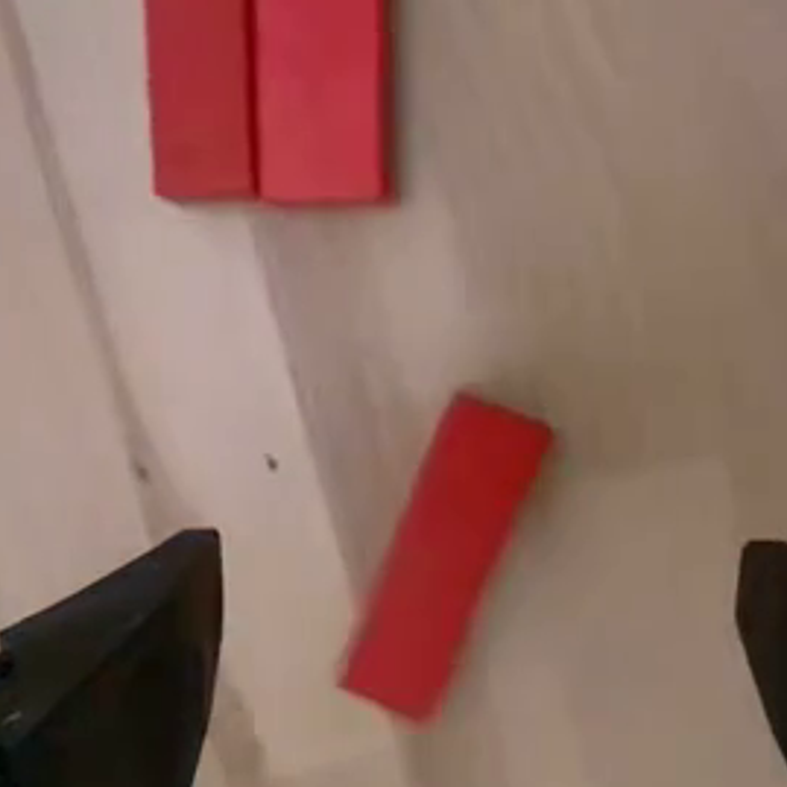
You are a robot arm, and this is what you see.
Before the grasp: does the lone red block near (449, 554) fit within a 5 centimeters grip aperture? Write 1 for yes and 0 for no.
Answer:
1
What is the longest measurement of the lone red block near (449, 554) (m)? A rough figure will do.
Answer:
I'd guess 0.08 meters.
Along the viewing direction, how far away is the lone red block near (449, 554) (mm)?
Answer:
Looks like 223 millimeters.
